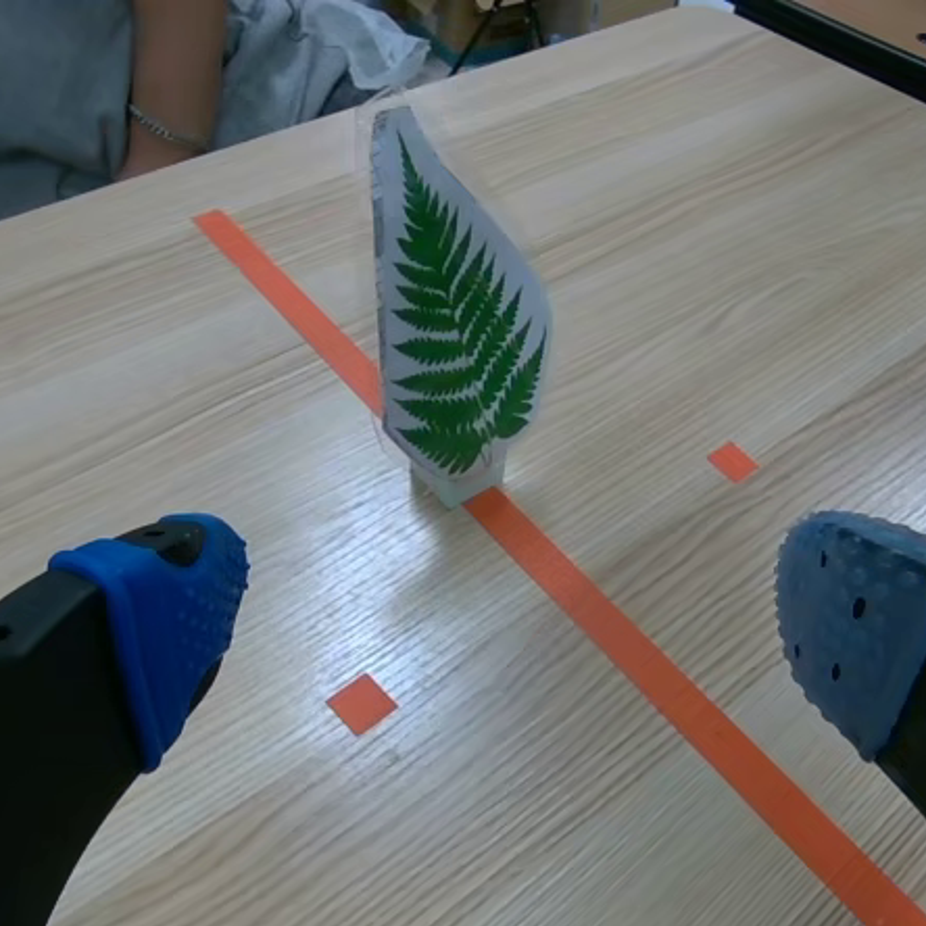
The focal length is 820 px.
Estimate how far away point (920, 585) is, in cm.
8.9
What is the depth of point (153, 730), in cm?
9.7
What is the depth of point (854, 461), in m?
0.394
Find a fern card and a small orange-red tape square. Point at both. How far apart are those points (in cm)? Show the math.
Fern card: at (466, 313), depth: about 29.7 cm
Small orange-red tape square: at (363, 703), depth: about 31.6 cm
Gap across the image: about 15.1 cm
Depth gap = 31.6 - 29.7 = 1.9 cm
Total distance = sqrt(gap across the image^2 + depth gap^2) = sqrt(15.1^2 + 1.9^2) = 15.2 cm
